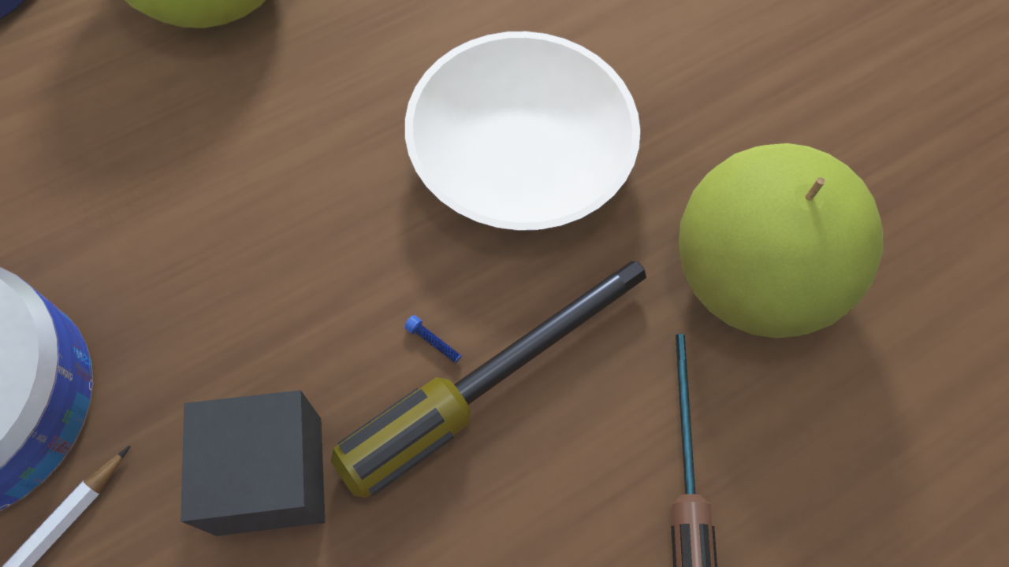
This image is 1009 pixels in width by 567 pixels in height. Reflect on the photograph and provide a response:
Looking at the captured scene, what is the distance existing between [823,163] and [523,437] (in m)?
0.137

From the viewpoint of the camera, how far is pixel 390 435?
0.273 m

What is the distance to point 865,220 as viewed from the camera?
267 mm

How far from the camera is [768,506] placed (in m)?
0.287

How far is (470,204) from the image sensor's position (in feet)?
1.047

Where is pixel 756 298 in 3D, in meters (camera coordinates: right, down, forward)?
(0.081, 0.005, 0.270)

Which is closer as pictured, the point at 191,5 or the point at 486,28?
the point at 191,5

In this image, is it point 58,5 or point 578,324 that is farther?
point 58,5

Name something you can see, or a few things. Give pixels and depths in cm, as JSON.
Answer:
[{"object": "bolt", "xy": [431, 339], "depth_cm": 30.4}, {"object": "block", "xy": [252, 464], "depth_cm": 25.3}]

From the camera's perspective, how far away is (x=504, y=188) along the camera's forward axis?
33.0cm

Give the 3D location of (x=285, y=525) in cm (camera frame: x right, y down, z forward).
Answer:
(-7.3, 8.0, 27.7)

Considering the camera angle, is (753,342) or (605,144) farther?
(605,144)

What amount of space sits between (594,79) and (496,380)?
13.0 centimetres

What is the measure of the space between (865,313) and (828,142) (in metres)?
0.076

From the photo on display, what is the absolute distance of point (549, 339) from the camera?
295 millimetres

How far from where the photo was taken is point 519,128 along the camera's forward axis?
1.121ft

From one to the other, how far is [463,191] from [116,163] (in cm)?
14.1

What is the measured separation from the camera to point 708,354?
1.013 feet
